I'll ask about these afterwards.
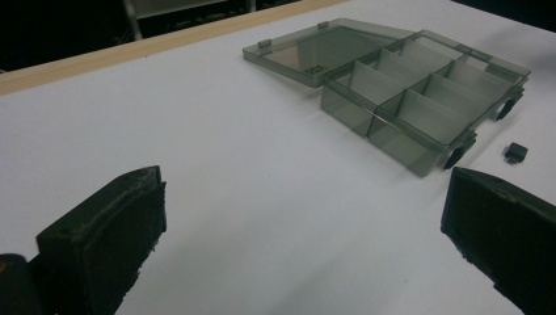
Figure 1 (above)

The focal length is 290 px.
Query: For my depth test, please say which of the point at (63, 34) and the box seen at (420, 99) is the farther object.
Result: point at (63, 34)
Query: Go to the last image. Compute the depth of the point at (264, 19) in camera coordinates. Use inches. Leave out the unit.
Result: 19.2
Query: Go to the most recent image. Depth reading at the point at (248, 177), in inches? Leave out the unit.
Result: 9.5
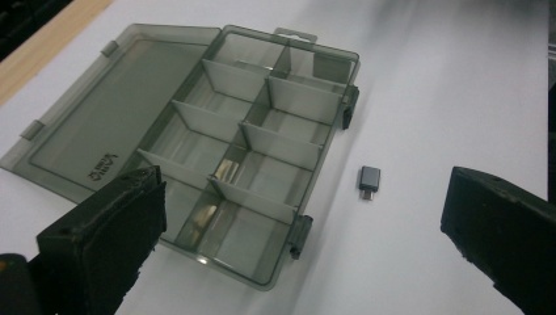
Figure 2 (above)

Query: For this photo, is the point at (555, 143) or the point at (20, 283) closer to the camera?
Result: point at (20, 283)
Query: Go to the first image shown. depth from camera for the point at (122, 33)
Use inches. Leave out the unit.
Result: 58.4
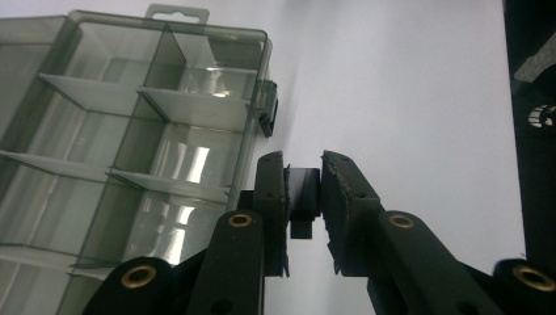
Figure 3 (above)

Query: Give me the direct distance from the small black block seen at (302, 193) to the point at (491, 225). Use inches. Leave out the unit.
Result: 5.8
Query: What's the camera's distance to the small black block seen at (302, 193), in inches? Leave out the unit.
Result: 3.6
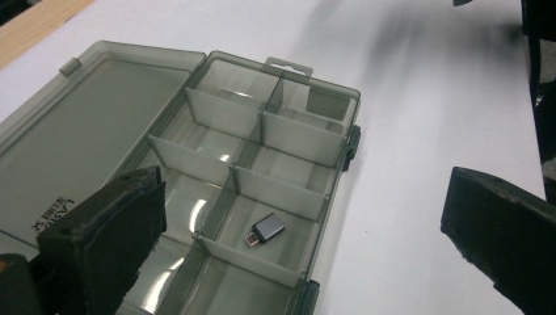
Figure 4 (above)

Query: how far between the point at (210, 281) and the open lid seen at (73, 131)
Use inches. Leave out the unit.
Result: 6.8
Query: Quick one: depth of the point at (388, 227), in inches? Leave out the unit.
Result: 8.3
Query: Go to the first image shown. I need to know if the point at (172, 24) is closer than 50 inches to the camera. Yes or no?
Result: No
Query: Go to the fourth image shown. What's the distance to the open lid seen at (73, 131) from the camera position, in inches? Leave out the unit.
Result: 9.4
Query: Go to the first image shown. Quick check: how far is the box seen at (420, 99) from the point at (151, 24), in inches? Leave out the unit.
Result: 74.8
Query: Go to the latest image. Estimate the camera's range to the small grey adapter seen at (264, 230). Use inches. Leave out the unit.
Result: 7.8
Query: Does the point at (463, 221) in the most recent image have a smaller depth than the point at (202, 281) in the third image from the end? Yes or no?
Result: Yes
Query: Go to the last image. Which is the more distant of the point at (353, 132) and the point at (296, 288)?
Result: point at (353, 132)
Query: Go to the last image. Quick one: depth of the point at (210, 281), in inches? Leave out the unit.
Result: 7.2
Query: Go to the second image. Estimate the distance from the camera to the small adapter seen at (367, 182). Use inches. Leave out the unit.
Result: 8.8
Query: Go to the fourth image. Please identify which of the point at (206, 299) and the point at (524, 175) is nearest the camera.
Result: point at (206, 299)
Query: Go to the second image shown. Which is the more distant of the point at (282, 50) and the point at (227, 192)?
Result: point at (282, 50)
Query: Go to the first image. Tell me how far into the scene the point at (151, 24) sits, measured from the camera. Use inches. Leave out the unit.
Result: 68.6
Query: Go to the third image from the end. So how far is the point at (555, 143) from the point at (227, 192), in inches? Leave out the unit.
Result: 11.4
